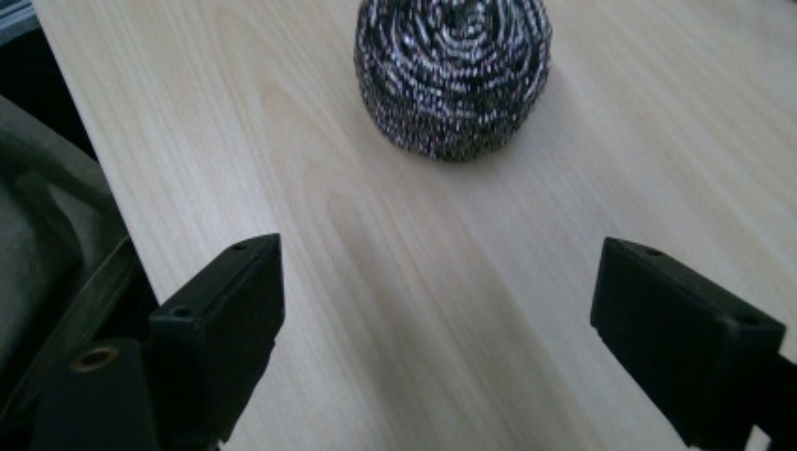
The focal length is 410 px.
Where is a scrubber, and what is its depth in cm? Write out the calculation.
Pixel: (453, 72)
Opposite edges: (358, 80), (546, 80)
Size in pixels = 546 - 358 = 188 px
True size ~ 5.6 cm
Depth = focal length * true size / size in pixels = 410 * 5.6 / 188 = 12.2 cm
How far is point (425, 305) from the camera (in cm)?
13.7
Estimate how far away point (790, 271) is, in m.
0.132
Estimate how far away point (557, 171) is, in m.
0.144
